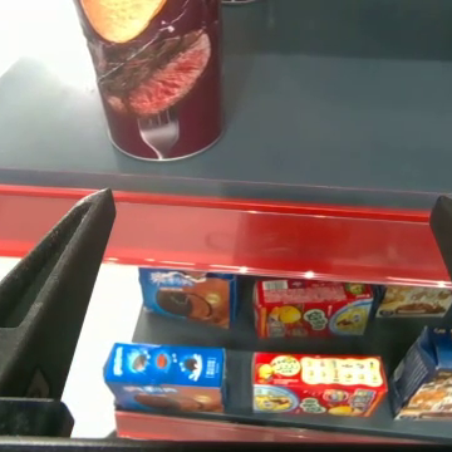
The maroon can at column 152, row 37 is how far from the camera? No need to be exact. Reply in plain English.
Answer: Depth: 178 mm.
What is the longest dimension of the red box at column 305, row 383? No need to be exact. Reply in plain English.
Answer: I make the red box at column 305, row 383 about 155 mm.
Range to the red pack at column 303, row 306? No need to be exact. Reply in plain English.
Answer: Estimated at 561 mm.
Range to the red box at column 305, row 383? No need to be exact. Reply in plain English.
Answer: I'd say 482 mm.
